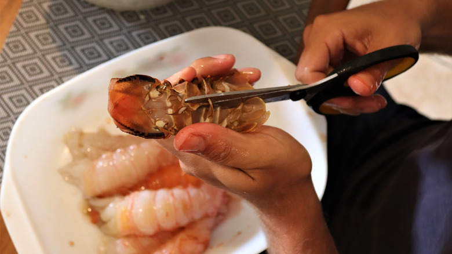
When the peeled shrimp tail near [160, 210] and the black scissor handle are compared by camera distance, the farther is the peeled shrimp tail.
When the kitchen shears and the scissor blade near [253, 93] are compared by camera distance, the farther is the kitchen shears.
When pixel [385, 202] and pixel [152, 164] are compared by camera distance, the farther is pixel [152, 164].
Pixel [108, 50] has a depth from the camera of 55.7 centimeters.
